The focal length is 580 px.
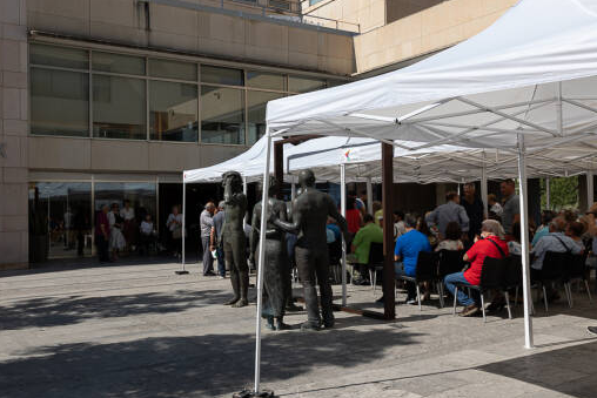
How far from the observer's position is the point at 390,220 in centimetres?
739

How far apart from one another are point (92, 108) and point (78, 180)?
7.18 ft

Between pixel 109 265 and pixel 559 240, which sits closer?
pixel 559 240

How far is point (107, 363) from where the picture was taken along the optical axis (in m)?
5.51

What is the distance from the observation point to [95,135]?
1709 centimetres

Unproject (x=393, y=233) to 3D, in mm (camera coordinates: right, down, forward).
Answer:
(1205, 436, 7517)

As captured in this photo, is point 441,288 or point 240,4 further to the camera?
point 240,4

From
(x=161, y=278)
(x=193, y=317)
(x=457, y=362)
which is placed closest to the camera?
(x=457, y=362)

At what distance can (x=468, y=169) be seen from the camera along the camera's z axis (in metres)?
13.5

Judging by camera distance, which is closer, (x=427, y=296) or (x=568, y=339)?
(x=568, y=339)

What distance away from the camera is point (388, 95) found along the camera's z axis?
423cm

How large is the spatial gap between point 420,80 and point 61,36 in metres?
14.8

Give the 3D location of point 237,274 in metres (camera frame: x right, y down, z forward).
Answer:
(-0.91, 1.12, 8.67)

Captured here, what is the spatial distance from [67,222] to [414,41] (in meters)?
12.8

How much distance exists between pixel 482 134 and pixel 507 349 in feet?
7.56

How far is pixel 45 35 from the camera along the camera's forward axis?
52.3 feet

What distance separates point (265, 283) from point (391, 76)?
3585 millimetres

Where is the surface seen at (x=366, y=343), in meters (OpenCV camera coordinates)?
(0.71, 1.52, 6.19)

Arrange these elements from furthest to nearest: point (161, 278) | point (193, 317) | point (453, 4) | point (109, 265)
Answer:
point (453, 4), point (109, 265), point (161, 278), point (193, 317)

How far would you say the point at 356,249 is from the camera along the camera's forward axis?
9.56 metres

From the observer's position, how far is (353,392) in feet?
15.0

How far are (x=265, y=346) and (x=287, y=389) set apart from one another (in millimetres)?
1420

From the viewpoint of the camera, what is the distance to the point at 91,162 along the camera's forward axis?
16.8 metres
